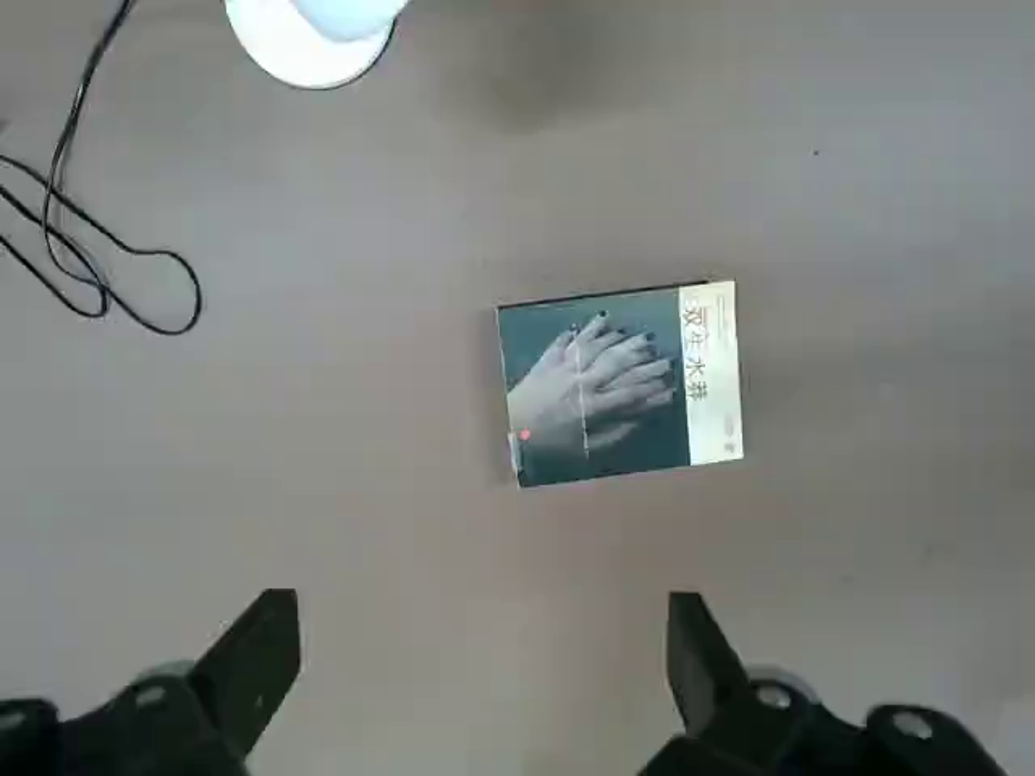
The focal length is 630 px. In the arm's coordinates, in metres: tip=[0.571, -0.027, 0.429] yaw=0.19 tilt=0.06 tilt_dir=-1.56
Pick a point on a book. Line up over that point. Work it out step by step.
Book: at (623, 380)
Going straight down, the gripper lands at: (523, 369)
Gap right in the picture ≈ 0.088 m
Gap up in the picture ≈ -0.012 m
Picture right, in the arm's axes = (cos(yaw), sin(yaw)) = (cos(0.19), sin(0.19)) = (0.982, 0.189)
Picture up, in the arm's axes = (-sin(yaw), cos(yaw)) = (-0.189, 0.982)
Move = gap right * picture right + gap up * picture up = 0.088 * (0.982, 0.189) + (-0.012) * (-0.189, 0.982) = (0.089, 0.005) m
Goal = tip + move = (0.571, -0.027) + (0.089, 0.005) = (0.660, -0.022) m
Length of the move = sqrt(0.089^2 + 0.005^2) = 0.089 m
Lined up before moving (within 0.02 m)? 0.089 >= 0.02, so no
